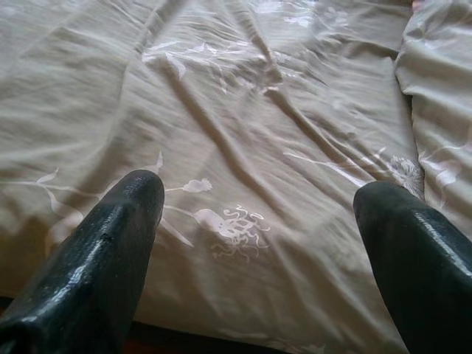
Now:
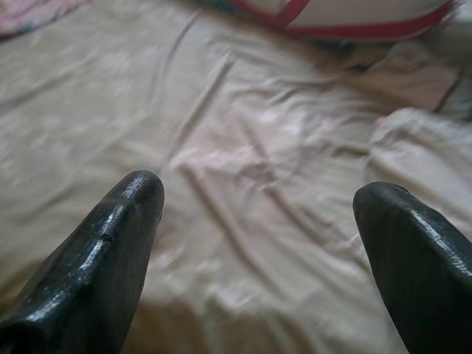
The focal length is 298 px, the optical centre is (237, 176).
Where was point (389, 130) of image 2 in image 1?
[433, 12]
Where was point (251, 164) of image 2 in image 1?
[249, 61]
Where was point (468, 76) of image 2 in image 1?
out of view
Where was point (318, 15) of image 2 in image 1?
out of view
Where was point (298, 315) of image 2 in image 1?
[311, 245]
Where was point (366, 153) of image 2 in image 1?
[393, 54]
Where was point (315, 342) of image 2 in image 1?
[332, 277]
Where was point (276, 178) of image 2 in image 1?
[280, 80]
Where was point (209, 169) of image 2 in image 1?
[193, 66]
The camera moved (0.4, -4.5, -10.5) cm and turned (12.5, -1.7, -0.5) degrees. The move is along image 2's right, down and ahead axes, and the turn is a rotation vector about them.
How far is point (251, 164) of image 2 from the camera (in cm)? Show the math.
In image 1: (249, 61)
Lens distortion: small
Corrected for the turn = (249, 61) rotated by (-12.5, 1.7, 0.5) degrees = (258, 131)
Shift in y = 131 − 164 = -33 px
Pixels from centre = 131 − 176 = -45 px
Depth = (focal length × move down − pixels from centre × move ahead) / shift = (298 × (-4.5) − (-45) × (-10.5)) / (-33) = (-1341 − 472.5) / (-33) = -1813.5 / (-33) = 55.0 cm
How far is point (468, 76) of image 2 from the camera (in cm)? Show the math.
In image 1: out of view, so can't triangulate
Estimated depth ≈ 82.3 cm
